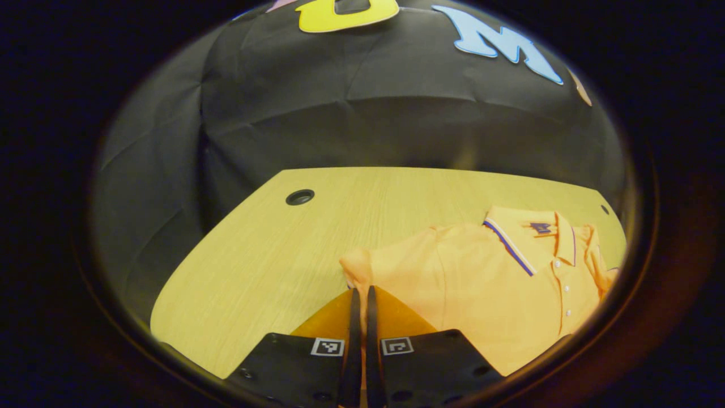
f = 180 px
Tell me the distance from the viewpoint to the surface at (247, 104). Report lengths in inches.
About 15.9 in
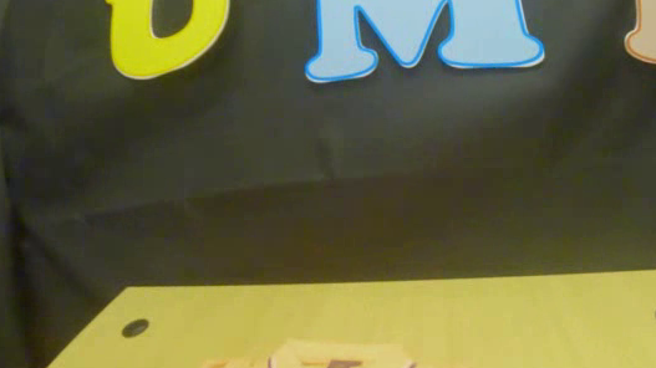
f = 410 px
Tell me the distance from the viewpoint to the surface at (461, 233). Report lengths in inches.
About 22.6 in
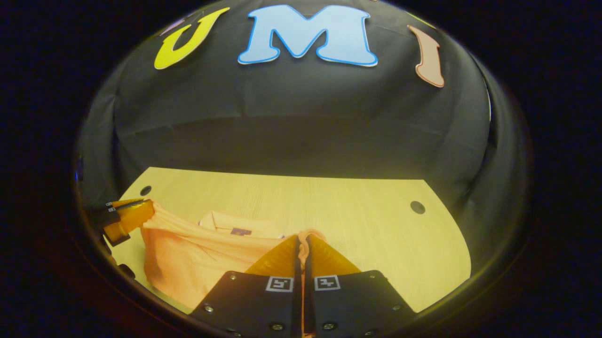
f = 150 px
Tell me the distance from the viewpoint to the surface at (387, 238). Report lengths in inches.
About 10.1 in
